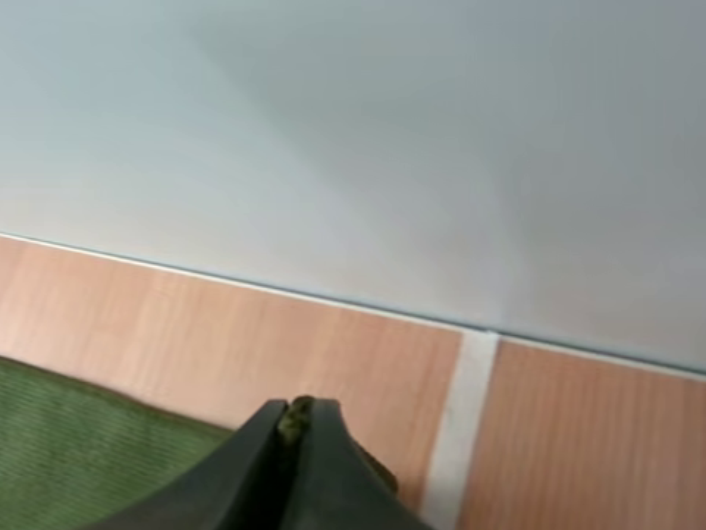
Looking through the camera, the spot at pixel (57, 339) is about 10.0 in away.
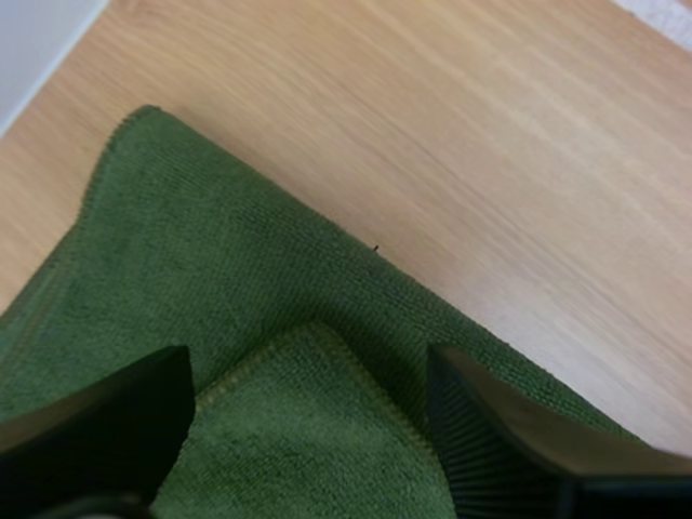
Looking through the camera, the spot at pixel (77, 260) is about 6.3 in away.
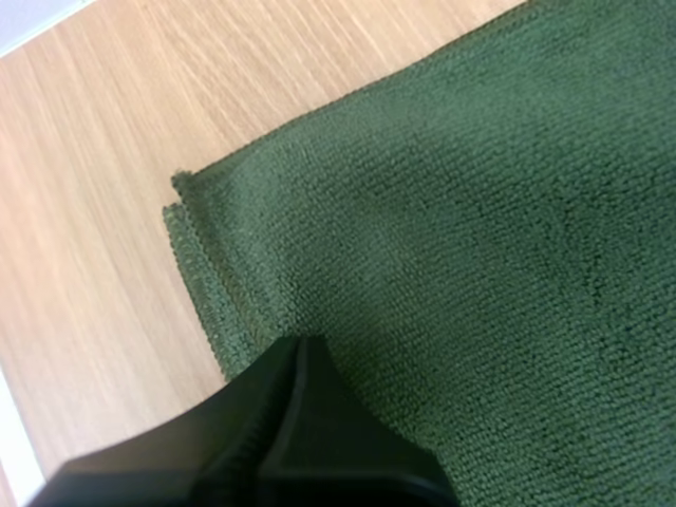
Looking through the camera, the spot at pixel (145, 318) is about 5.3 in away.
